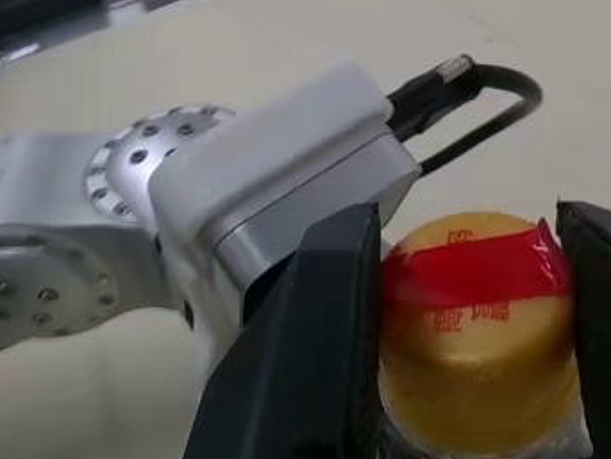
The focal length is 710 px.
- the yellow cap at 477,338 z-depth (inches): 3.3
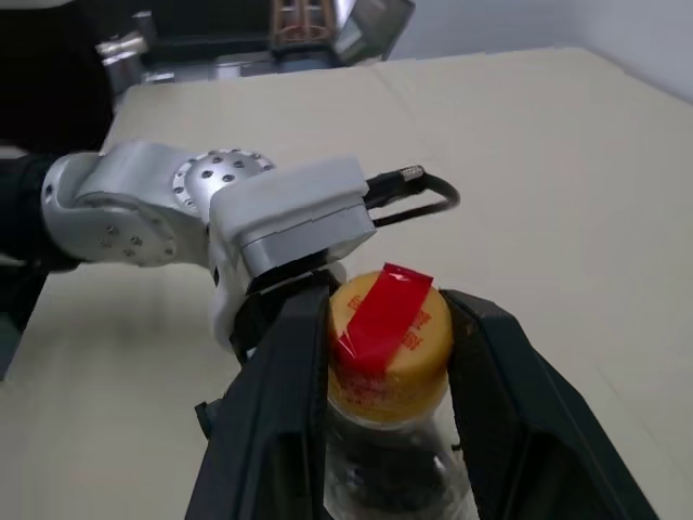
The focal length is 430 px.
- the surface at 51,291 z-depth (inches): 13.5
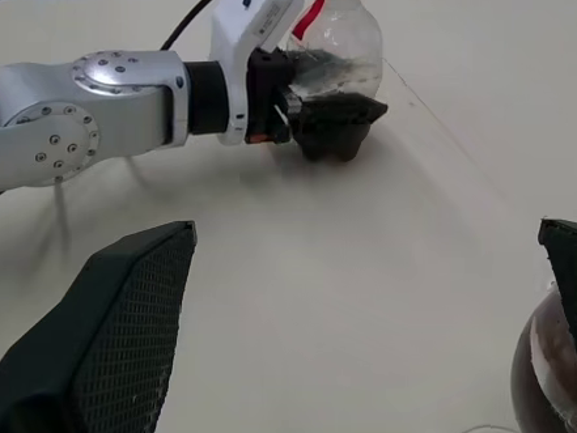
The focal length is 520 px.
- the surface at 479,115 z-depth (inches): 17.7
